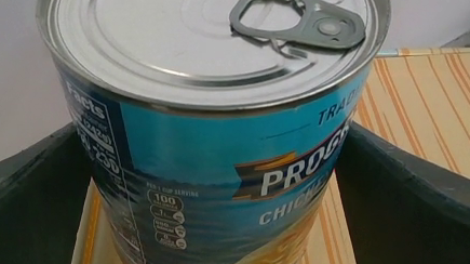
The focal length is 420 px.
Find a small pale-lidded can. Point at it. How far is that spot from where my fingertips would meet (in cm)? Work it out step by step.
Where the fingertips would meet: pixel (211, 130), depth ≈ 14.9 cm
Small pale-lidded can: pixel (213, 39), depth ≈ 9.1 cm
Forward = object depth - fingertip depth = 9.1 - 14.9 = -5.8 cm
Right of the fingertips ≈ 0.1 cm
Down from the fingertips ≈ -2.7 cm
Distance = sqrt(forward^2 + right^2 + down^2) = sqrt((-5.8)^2 + 0.1^2 + (-2.7)^2) = 6.4 cm
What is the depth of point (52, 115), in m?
0.322
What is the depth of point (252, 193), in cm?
9.6
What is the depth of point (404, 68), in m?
0.227
